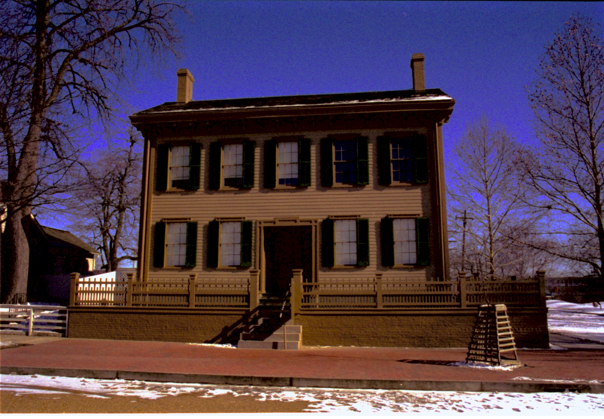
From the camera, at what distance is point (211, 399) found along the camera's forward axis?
6754 millimetres

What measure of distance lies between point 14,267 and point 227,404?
16.7 meters

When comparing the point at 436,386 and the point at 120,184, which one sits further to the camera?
the point at 120,184

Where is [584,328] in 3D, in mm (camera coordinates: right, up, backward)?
(11730, -4957, -19312)

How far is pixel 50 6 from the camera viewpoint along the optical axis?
16.5 m

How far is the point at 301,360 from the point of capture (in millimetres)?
10219

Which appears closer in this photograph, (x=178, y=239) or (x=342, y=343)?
(x=342, y=343)

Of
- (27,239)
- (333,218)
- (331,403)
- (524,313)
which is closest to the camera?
(331,403)

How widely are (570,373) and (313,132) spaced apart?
10.8 metres

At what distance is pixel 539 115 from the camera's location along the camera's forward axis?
16.7m

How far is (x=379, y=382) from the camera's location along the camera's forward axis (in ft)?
25.3

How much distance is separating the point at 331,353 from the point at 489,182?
1729cm

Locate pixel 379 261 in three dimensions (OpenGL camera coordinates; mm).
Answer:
(2556, -1736, -15414)

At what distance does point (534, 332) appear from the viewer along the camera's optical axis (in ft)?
42.3

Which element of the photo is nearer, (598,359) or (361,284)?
(598,359)

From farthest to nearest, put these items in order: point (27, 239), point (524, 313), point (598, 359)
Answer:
1. point (27, 239)
2. point (524, 313)
3. point (598, 359)

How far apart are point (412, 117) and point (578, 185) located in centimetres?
613

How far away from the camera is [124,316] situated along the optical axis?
46.9ft

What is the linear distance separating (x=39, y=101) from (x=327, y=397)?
45.1 feet

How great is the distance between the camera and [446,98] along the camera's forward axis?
1549cm

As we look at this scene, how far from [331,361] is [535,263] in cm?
4223

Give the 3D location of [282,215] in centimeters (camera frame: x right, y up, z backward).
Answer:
(-69, -19, -1616)

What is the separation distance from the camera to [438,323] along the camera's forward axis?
13086 millimetres
